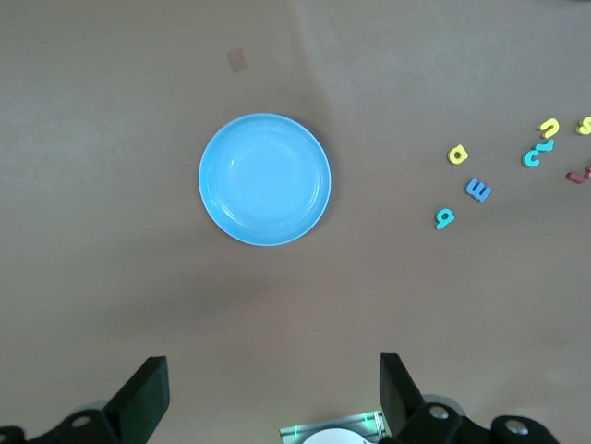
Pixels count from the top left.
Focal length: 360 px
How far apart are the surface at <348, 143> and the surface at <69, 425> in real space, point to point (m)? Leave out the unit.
0.496
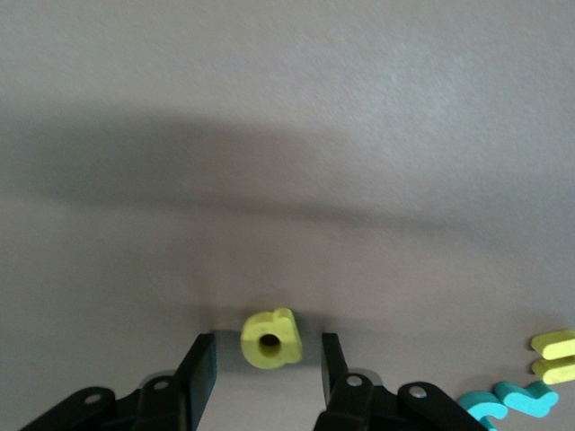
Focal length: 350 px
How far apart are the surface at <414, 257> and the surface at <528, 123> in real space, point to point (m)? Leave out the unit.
0.069
